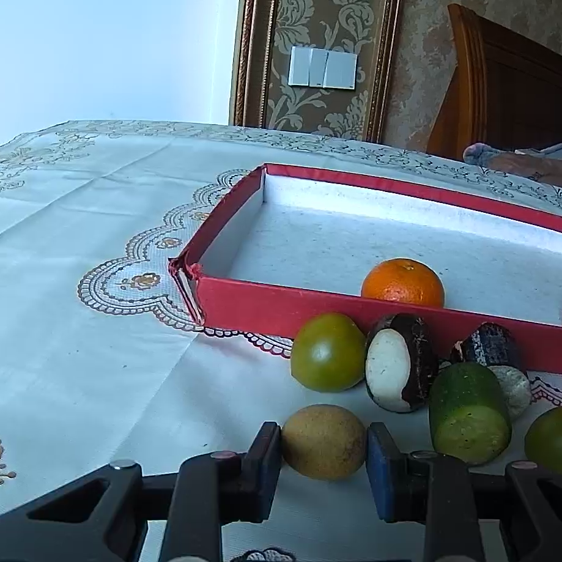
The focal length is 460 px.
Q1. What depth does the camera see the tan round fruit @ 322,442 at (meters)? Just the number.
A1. 0.140

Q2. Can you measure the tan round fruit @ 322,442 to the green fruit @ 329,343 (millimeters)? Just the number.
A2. 56

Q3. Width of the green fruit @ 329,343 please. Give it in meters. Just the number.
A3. 0.031

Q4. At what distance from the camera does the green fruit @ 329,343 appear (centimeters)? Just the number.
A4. 18.8

